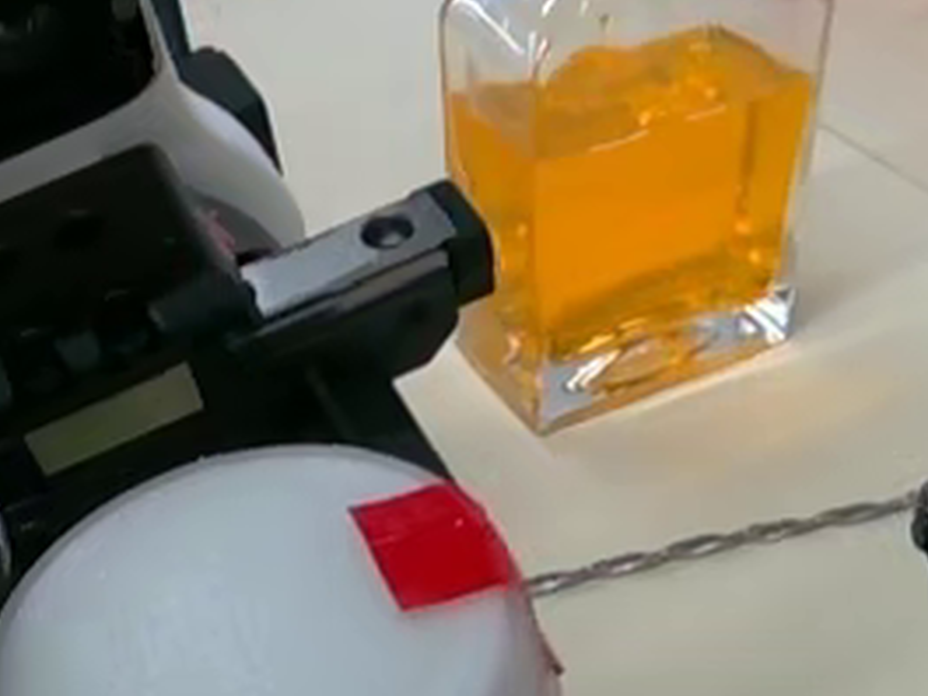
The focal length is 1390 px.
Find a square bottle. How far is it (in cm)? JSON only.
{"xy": [639, 194], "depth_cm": 35.6}
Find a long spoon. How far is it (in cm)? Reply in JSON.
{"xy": [859, 515], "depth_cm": 35.7}
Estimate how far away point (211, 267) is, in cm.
14.6
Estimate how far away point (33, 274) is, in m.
0.141
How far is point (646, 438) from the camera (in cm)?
38.8
